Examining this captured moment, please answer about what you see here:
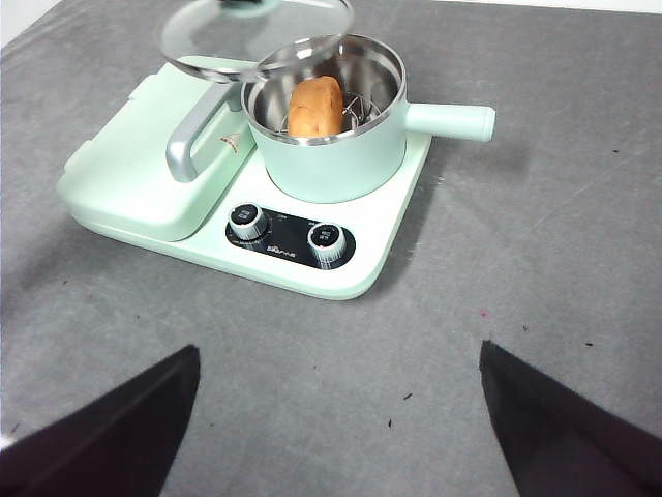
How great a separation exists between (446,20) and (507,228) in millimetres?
406

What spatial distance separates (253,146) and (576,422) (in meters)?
0.49

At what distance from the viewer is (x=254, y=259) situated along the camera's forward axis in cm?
44.0

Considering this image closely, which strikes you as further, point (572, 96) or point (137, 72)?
point (137, 72)

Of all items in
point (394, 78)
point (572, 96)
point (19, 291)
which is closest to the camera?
point (394, 78)

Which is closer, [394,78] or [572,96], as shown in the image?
[394,78]

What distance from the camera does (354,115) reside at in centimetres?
48.6

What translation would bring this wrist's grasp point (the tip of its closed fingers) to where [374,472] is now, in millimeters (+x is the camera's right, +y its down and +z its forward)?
(27, 149, 247)

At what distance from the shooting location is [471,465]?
36.4 centimetres

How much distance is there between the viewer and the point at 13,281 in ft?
1.75

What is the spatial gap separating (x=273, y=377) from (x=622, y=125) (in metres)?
0.48

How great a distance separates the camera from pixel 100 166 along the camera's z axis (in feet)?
1.63

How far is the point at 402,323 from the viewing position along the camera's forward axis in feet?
1.45

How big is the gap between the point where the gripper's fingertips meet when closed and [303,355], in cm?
32.2

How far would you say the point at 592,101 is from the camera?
1.895 feet

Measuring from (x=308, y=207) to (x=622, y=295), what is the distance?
303 millimetres

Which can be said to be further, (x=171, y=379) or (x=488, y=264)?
(x=488, y=264)

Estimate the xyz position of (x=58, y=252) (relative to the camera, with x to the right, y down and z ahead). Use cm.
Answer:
(-33.0, 0.6, 55.1)

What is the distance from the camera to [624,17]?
669 mm

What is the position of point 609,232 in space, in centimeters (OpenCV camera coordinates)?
(27.0, -1.4, 46.8)

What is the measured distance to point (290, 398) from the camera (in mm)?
413

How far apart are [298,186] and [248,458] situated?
247 millimetres

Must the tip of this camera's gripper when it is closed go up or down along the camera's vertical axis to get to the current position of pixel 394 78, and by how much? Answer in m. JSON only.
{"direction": "up", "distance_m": 0.188}

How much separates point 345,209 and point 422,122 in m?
0.11

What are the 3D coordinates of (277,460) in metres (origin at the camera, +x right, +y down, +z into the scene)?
(-0.051, 0.175, 0.385)

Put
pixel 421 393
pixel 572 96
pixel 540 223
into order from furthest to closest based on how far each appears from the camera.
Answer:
pixel 572 96
pixel 540 223
pixel 421 393

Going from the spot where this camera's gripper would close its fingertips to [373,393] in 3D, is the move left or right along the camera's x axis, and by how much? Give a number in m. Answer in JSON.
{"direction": "right", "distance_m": 0.029}
